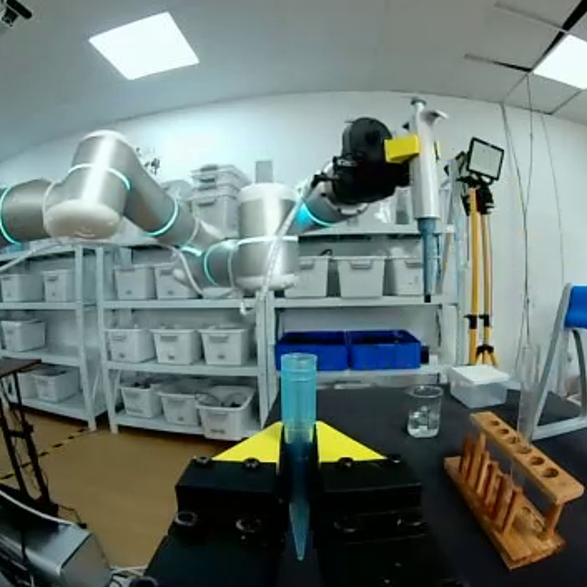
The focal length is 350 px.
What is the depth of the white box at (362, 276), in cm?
198.6
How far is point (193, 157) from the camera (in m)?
2.62
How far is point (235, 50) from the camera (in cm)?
194.0
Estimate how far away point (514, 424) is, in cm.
55.4
